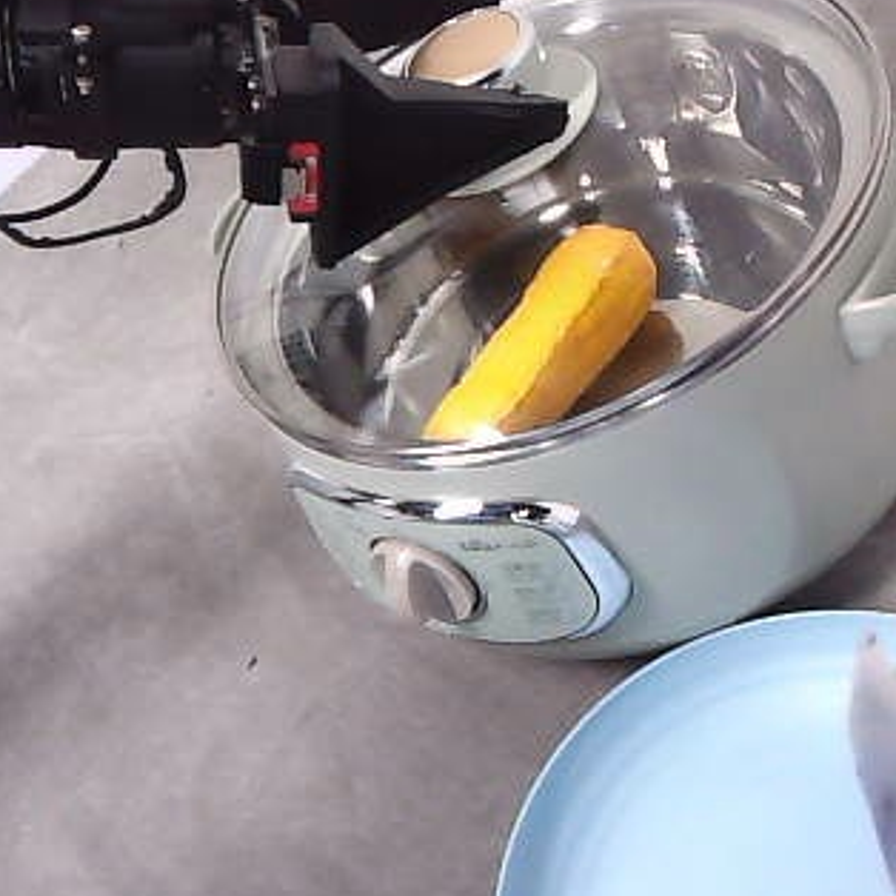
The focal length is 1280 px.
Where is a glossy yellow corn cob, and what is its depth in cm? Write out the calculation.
Pixel: (583, 306)
Edges: (506, 318), (591, 380)
Size in pixels = √((591 − 506)² + (380 − 318)²) = 105 px
Physical size ≈ 3.9 cm
Depth = focal length × physical size ÷ size in pixels = 1280 × 3.9 ÷ 105 = 47.5 cm
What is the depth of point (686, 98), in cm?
49.5
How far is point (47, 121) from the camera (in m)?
0.372
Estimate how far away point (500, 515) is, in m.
0.385
